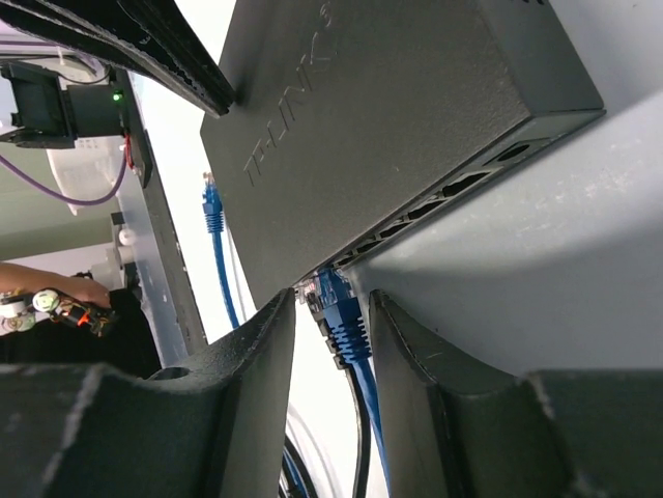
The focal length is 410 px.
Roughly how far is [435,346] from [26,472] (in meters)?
0.077

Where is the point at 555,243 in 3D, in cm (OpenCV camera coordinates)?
(5.1, -0.2, 9.3)

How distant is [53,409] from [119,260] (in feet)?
3.661

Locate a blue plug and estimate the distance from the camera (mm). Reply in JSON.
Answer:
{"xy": [340, 310], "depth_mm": 153}

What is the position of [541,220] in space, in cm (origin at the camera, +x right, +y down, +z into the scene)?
(4.8, -0.8, 9.5)

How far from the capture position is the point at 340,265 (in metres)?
0.151

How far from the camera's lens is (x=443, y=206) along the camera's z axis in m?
0.113

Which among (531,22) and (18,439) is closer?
(18,439)

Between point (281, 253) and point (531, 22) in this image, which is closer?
point (531, 22)

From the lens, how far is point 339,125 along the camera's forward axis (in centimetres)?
11.1

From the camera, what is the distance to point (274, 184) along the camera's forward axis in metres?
0.152

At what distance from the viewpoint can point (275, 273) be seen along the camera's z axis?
6.72 inches

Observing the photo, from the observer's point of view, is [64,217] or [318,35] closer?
[318,35]

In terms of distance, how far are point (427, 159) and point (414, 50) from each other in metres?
0.023

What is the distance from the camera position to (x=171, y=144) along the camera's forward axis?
0.404 m

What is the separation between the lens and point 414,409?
0.215ft

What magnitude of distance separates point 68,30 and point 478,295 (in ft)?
0.526

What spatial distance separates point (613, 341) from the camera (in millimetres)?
86
